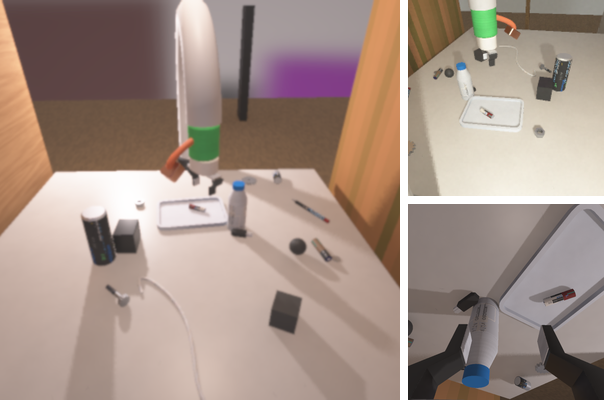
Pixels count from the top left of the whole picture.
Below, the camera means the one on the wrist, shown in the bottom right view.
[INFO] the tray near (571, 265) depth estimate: 20.9 centimeters.
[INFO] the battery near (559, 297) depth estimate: 22.8 centimeters.
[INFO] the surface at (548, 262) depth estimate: 20.5 centimeters.
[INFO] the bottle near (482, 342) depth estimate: 16.7 centimeters.
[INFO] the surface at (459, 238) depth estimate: 18.4 centimeters.
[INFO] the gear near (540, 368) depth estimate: 37.9 centimeters.
